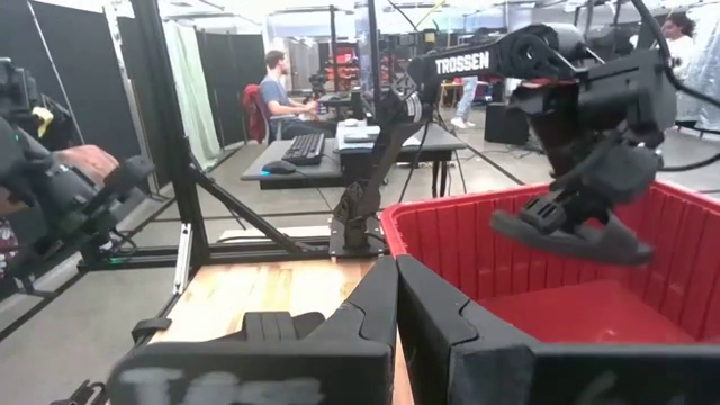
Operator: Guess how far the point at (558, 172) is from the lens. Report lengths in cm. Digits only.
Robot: 43.9
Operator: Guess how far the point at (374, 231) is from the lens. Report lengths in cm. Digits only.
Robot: 86.3
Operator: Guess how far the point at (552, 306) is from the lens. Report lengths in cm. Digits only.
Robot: 62.3
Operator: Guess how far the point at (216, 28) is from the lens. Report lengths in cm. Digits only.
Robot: 479.3
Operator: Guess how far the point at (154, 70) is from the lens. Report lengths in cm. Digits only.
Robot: 68.7
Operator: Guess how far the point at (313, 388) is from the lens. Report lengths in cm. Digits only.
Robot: 3.6
